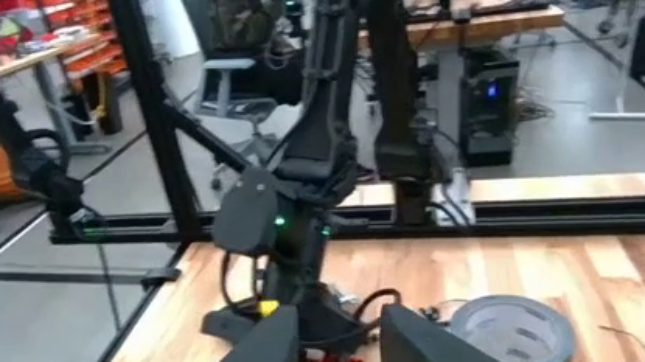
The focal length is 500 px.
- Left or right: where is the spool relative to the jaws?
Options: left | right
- right
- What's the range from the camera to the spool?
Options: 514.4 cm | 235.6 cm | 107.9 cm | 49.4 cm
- 49.4 cm
